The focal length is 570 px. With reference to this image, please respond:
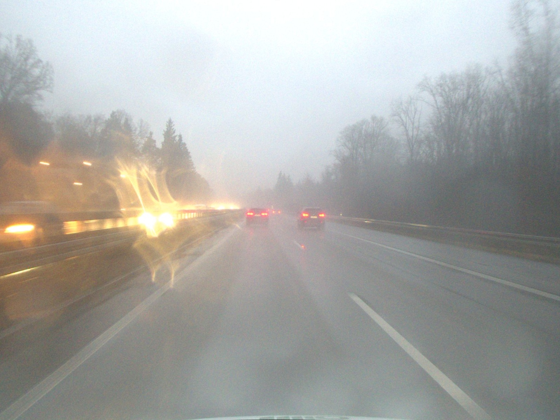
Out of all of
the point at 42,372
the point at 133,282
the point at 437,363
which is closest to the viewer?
the point at 42,372

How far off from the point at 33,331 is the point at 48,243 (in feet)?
11.0

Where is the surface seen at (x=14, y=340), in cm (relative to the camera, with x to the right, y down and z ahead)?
(-296, 138, 627)

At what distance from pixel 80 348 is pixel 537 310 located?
22.8 feet

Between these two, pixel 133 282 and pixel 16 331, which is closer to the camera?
pixel 16 331

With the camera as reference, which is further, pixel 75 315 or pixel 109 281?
pixel 109 281

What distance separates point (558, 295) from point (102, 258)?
10.4 m

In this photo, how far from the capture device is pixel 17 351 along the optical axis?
6.12 m

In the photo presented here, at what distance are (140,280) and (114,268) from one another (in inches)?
25.8

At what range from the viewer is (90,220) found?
38.6 feet

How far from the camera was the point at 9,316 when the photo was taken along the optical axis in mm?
6694

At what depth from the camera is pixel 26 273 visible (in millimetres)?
7911

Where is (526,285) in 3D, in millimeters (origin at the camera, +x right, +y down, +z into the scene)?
(5321, 1543, 12238)

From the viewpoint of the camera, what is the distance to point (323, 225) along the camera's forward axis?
41988 millimetres

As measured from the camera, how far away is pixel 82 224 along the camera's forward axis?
12127 mm

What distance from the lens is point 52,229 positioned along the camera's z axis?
9.67 metres

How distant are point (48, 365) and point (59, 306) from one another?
263 centimetres

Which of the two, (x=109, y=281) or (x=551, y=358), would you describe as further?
(x=109, y=281)

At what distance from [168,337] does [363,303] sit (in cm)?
374

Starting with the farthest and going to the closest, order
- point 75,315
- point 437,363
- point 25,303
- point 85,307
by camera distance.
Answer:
1. point 85,307
2. point 75,315
3. point 25,303
4. point 437,363

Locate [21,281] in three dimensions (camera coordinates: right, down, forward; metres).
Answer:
(-3.72, 0.97, 8.09)

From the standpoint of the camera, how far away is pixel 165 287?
11.0 m

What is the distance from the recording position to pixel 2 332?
619 cm
